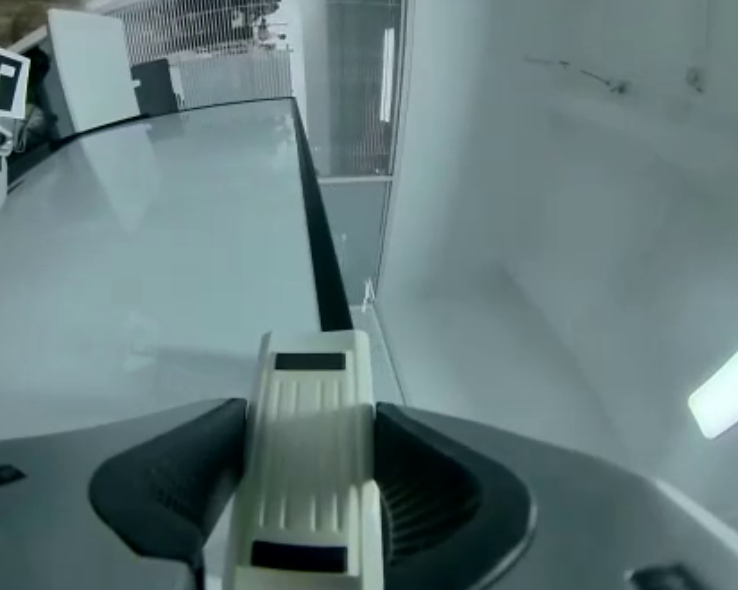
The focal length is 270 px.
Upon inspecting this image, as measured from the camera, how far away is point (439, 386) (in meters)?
2.190

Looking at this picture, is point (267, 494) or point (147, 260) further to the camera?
point (147, 260)

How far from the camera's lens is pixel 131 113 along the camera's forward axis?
94.3cm

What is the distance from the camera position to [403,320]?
2.649 metres

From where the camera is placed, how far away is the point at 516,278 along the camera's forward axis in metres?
2.636

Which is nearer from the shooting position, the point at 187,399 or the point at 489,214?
the point at 187,399

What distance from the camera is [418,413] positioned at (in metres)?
0.089

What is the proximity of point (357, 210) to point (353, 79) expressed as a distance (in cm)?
91.3

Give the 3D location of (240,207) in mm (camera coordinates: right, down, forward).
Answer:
(-140, -98, 267)

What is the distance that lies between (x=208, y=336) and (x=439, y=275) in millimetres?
2620

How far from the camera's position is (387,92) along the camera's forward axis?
1.434 metres

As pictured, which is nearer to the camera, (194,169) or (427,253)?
(194,169)

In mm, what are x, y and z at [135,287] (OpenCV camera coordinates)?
(-195, -3, 176)

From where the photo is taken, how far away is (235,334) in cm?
16.3

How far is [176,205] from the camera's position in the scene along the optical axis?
0.265m

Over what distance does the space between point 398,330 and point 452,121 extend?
5.887 feet

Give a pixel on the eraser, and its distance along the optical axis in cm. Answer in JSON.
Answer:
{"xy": [305, 481], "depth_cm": 8.3}

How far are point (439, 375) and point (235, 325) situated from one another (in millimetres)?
2285
